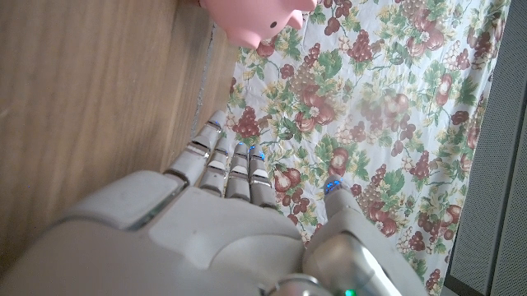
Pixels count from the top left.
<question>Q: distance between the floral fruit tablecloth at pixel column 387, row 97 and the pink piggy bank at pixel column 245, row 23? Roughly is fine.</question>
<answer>58 cm.</answer>
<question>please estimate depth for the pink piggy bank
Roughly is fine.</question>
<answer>18 cm.</answer>
